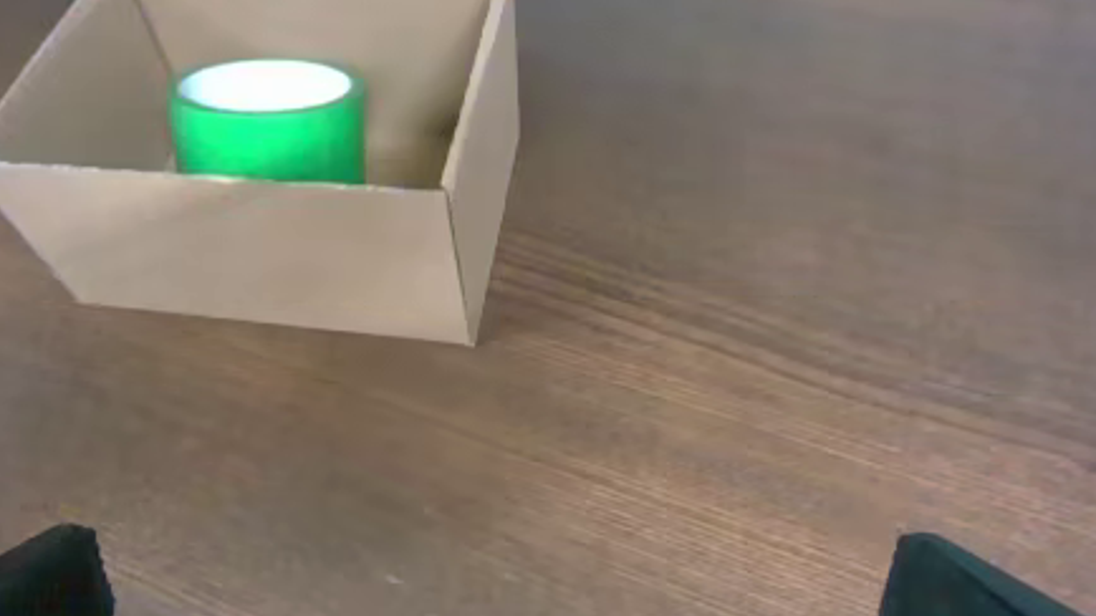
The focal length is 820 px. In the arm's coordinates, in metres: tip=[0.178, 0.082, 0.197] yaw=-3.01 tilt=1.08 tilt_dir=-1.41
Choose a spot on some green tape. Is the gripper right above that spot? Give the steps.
Green tape: at (266, 114)
Where the gripper would land: below the image
Gap right in the image: about -0.105 m
Gap up in the image: about 0.227 m
Image right, in the arm's axes = (cos(yaw), sin(yaw)) = (cos(-3.01), sin(-3.01)) = (-0.991, -0.131)
Image up, in the arm's axes = (-sin(yaw), cos(yaw)) = (0.131, -0.991)
Move = gap right * image right + gap up * image up = -0.105 * (-0.991, -0.131) + 0.227 * (0.131, -0.991) = (0.134, -0.211) m
New position = tip + move = (0.178, 0.082) + (0.134, -0.211) = (0.312, -0.129) m
Length of the move = sqrt(0.134^2 + (-0.211)^2) = 0.250 m
Lined up (within 0.02 m)? 0.250 >= 0.02, so no
